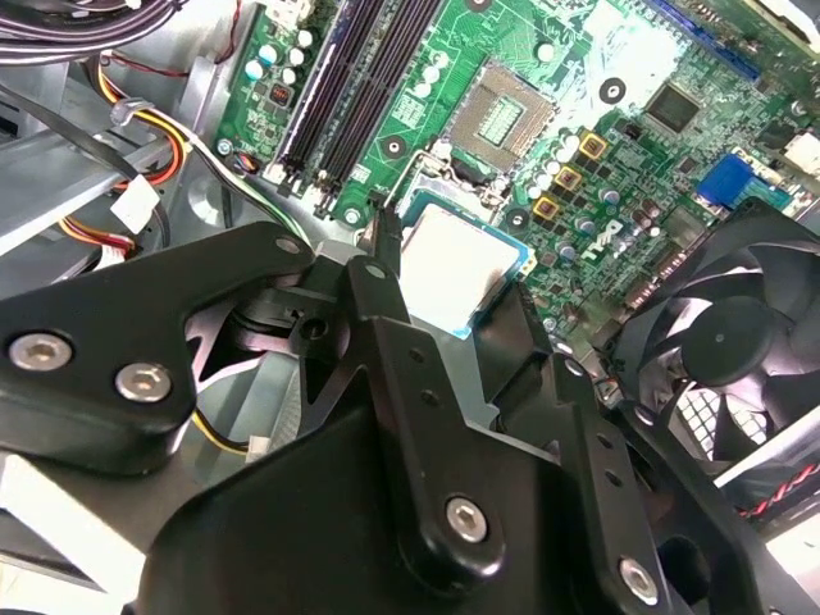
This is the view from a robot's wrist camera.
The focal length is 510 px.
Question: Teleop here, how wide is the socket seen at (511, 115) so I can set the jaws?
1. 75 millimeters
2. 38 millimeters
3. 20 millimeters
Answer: 2. 38 millimeters

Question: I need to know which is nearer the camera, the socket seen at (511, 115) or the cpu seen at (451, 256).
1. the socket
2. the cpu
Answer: 2. the cpu

